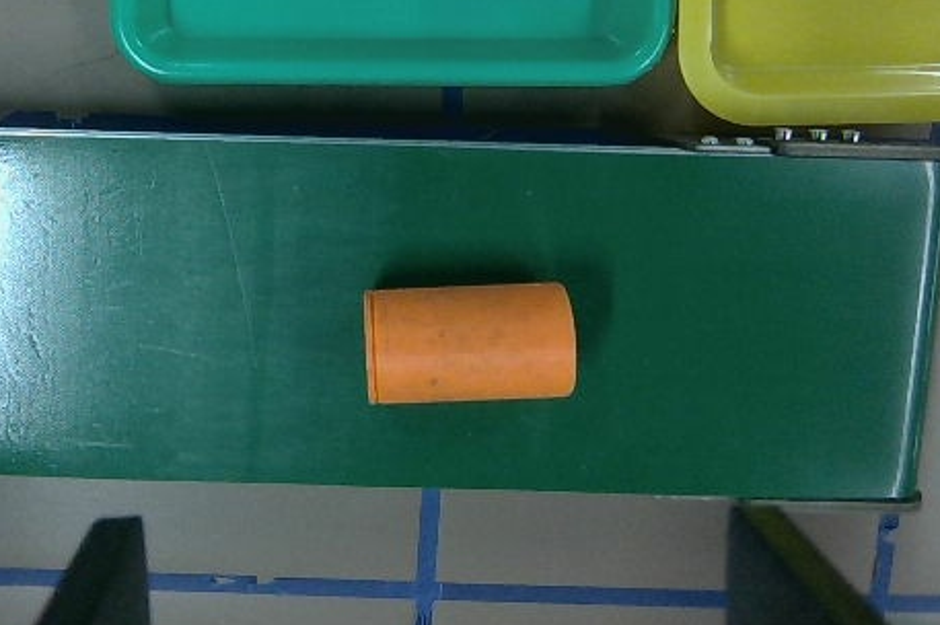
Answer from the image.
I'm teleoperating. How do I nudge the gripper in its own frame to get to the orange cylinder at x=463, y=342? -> right 2.8cm, down 2.7cm, forward 21.7cm
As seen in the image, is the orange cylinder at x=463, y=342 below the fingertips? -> no
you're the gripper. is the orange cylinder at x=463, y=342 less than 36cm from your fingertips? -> yes
